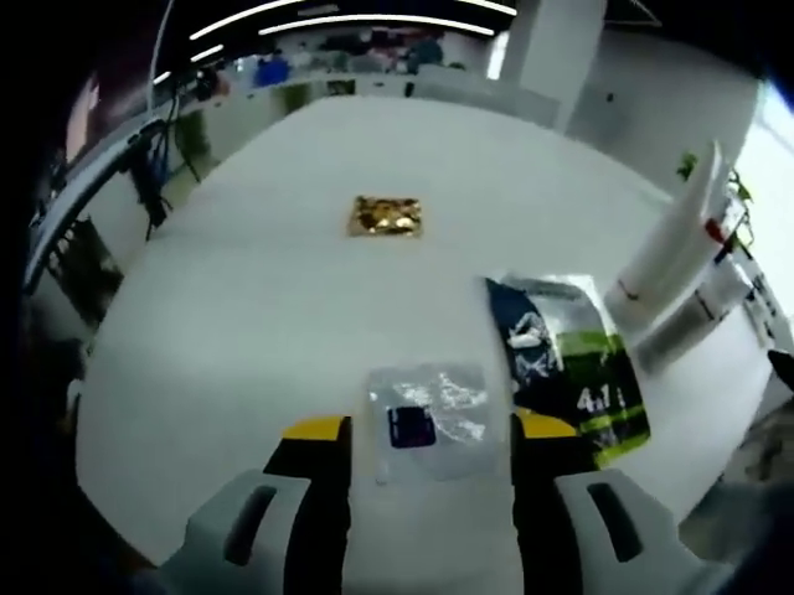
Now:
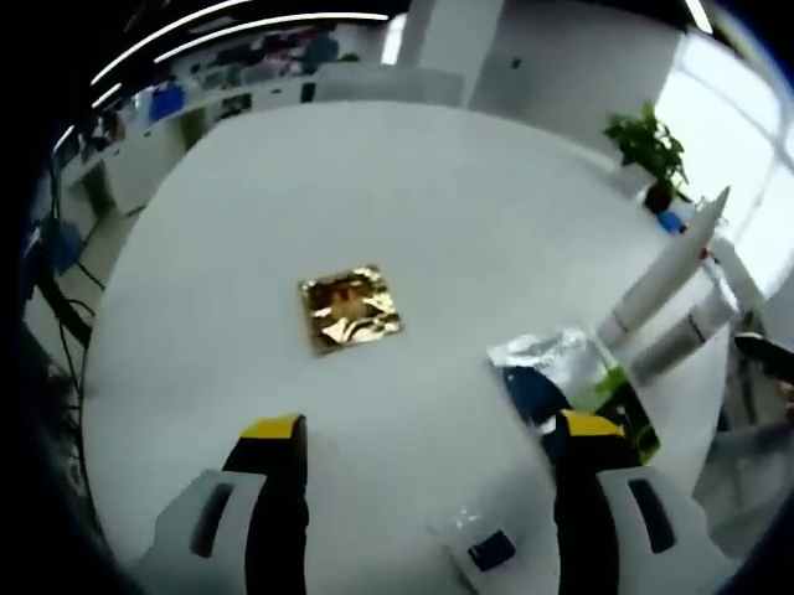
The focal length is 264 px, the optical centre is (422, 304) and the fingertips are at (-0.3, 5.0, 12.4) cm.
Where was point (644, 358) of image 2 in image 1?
[649, 340]
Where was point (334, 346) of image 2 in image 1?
[363, 234]
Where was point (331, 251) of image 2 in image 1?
[388, 185]
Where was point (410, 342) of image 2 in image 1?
[423, 246]
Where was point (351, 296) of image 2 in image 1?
[391, 211]
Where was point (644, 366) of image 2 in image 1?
[648, 347]
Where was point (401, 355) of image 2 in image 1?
[413, 252]
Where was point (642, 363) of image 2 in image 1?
[646, 345]
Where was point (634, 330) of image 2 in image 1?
[640, 303]
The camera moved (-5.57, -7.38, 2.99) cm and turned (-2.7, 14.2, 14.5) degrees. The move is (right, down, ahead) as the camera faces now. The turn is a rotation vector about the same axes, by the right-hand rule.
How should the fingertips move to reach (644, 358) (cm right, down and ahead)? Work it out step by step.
Match in image 1: (649, 340)
Lens distortion: too large to triangulate
Depth ≈ 17.4 cm
Right of the camera ≈ 20.4 cm
Down from the camera ≈ 5.0 cm
From the fingertips = (right, down, depth) − fingertips = (20.4, 5.0, 17.4) − (-0.3, 5.0, 12.4) = (20.7, 0.0, 5.0) cm
Is that point where the fingertips would close? no
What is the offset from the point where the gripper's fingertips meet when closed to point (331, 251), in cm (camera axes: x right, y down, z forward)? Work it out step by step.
Match in image 1: (388, 185)
Lens distortion: too large to triangulate
Depth ≈ 20.7 cm
Right of the camera ≈ -7.6 cm
Down from the camera ≈ -4.5 cm
From the fingertips = (right, down, depth) − fingertips = (-7.6, -4.5, 20.7) − (-0.3, 5.0, 12.4) = (-7.3, -9.5, 8.3) cm
Is that point where the fingertips would close? no
